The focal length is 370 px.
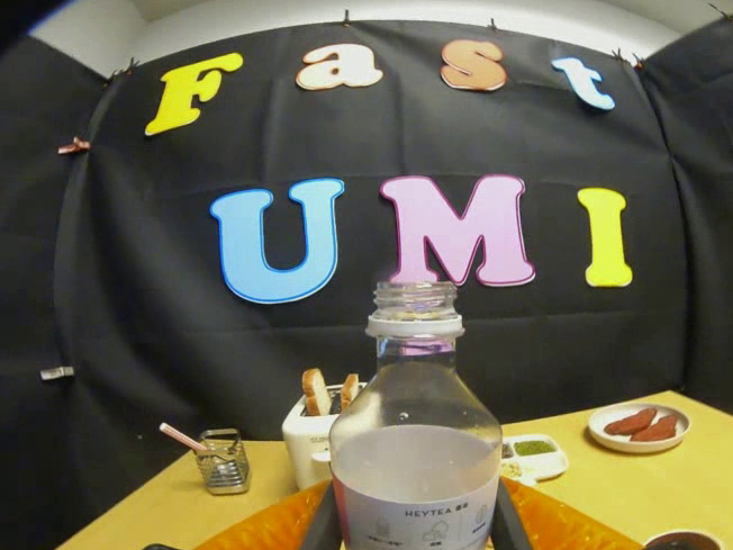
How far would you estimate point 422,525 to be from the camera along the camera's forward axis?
86 mm

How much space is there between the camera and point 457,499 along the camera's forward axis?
0.287 ft

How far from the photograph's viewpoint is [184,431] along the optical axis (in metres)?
0.757

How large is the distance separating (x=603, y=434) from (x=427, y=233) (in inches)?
23.21

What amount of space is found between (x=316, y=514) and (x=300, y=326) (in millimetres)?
694

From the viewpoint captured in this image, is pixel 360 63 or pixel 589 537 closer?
pixel 589 537

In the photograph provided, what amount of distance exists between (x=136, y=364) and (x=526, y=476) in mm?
896

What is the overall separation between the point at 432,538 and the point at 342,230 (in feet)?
2.474

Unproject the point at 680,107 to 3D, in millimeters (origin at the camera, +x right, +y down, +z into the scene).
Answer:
(1013, -752, 790)

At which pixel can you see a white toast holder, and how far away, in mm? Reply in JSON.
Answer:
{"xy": [313, 435], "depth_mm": 405}

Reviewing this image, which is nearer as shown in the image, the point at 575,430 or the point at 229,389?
the point at 575,430

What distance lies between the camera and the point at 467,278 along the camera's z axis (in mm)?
790

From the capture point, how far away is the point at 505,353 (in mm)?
768

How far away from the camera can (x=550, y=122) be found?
865 millimetres

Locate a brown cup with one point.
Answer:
[708,546]

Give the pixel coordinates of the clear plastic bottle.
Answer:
[415,472]

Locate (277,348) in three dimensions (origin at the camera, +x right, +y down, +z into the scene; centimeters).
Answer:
(-19.9, 17.6, 77.7)

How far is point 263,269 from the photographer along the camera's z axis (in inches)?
31.39

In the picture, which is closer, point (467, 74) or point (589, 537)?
point (589, 537)

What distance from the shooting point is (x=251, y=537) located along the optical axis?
8.2cm

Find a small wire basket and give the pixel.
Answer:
(223, 461)
